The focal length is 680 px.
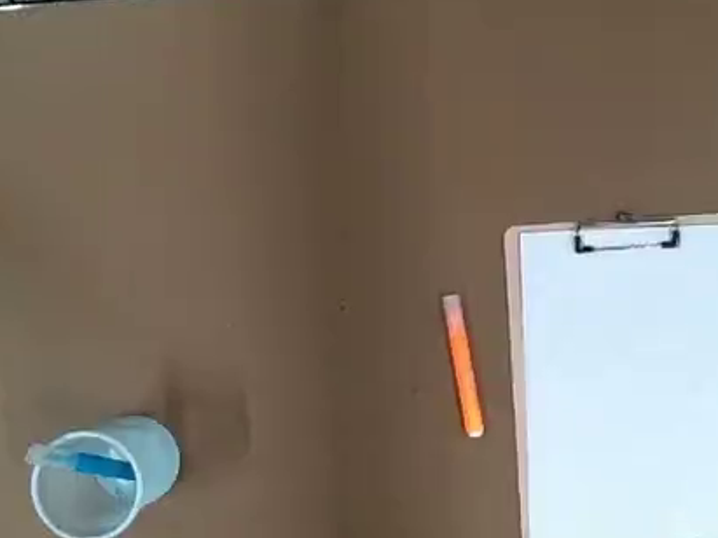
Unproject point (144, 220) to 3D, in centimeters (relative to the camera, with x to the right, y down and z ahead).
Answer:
(-19.8, -4.3, 65.0)

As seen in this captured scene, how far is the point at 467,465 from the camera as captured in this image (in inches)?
24.05

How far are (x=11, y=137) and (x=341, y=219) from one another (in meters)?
0.317

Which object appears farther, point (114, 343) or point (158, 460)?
point (114, 343)

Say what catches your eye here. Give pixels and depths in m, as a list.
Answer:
- blue pen (105, 467): 0.559 m
- white clipboard (638, 386): 0.602 m
- blue cup (149, 456): 0.571 m
- orange pencil (460, 367): 0.614 m

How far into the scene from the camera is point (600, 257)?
2.009 ft

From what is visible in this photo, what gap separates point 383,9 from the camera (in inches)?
25.39

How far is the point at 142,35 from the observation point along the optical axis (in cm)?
66.1

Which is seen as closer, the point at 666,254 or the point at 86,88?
the point at 666,254

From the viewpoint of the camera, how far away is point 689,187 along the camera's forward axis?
61.1 centimetres

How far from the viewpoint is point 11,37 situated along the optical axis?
0.671 meters

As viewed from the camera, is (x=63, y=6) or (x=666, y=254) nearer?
(x=666, y=254)

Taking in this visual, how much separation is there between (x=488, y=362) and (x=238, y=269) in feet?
0.810

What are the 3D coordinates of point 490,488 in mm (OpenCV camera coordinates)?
(122, 204, 608)

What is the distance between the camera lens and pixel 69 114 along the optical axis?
0.662 metres

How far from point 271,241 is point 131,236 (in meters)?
0.131

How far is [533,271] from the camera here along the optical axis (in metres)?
0.617

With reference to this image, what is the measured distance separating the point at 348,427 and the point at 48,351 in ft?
0.951
